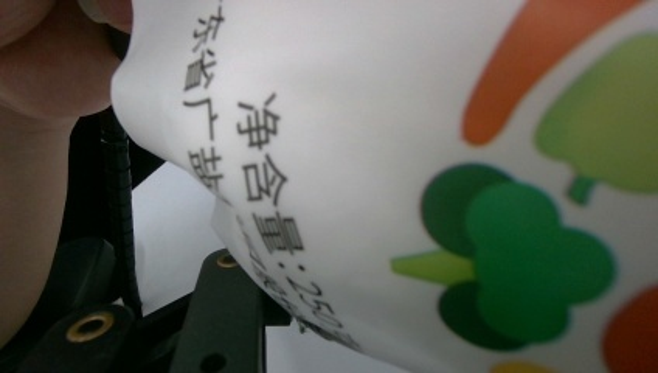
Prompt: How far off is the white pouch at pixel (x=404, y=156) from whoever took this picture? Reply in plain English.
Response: Measured from the camera, the white pouch at pixel (x=404, y=156) is 4.7cm away.

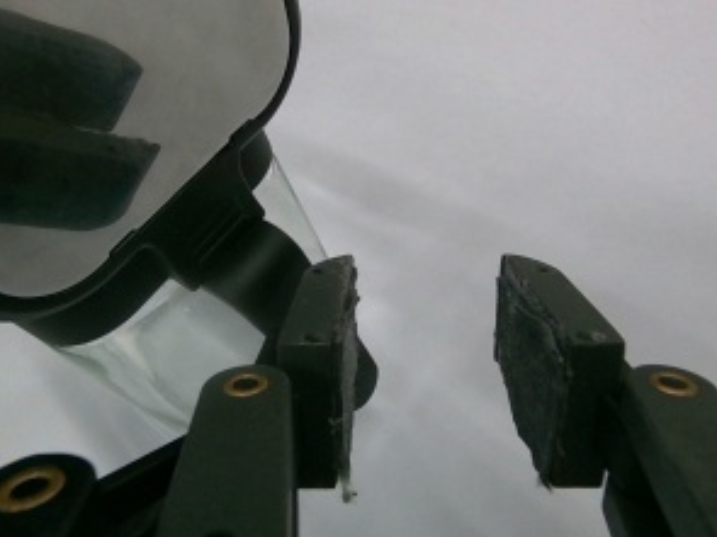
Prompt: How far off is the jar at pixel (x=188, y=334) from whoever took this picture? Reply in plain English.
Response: Measured from the camera, the jar at pixel (x=188, y=334) is 19.9cm away.

